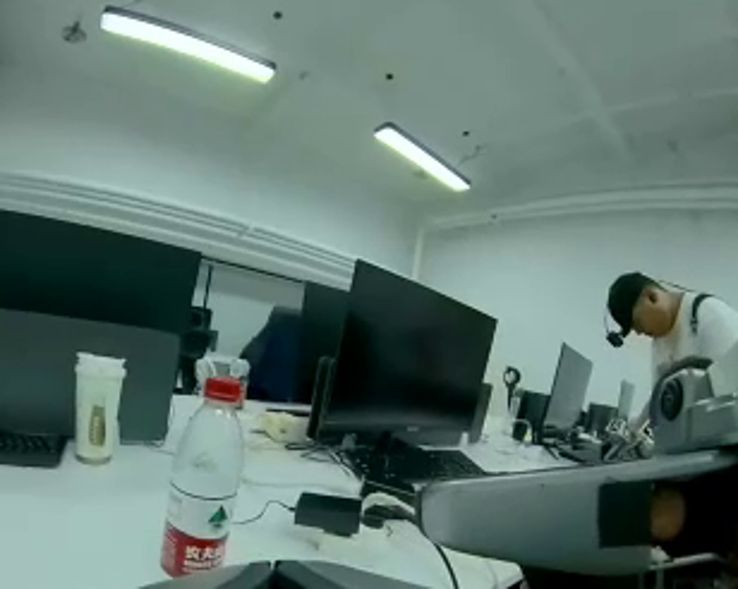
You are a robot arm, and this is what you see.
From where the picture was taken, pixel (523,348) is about 361 centimeters away.
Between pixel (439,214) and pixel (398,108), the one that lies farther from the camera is pixel (439,214).
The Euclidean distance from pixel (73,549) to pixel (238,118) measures 386 centimeters.
